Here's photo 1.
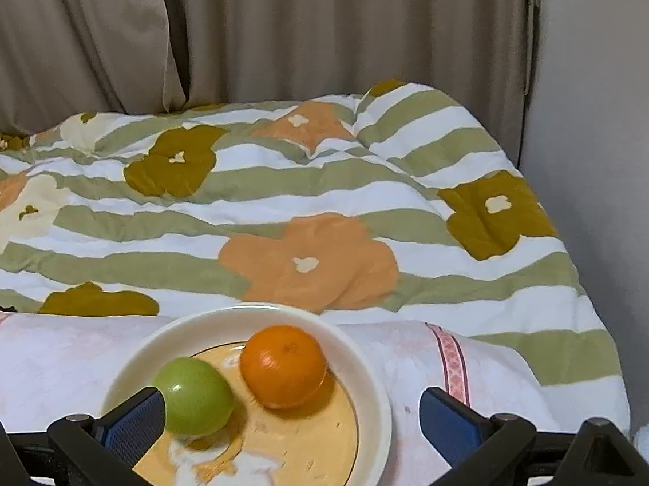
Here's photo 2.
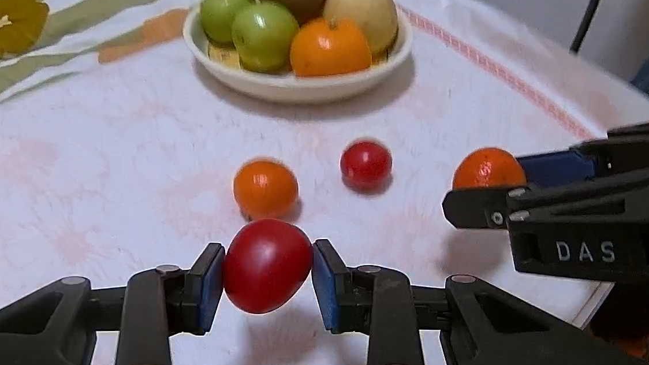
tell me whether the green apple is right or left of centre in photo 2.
left
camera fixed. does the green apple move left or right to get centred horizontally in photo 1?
right
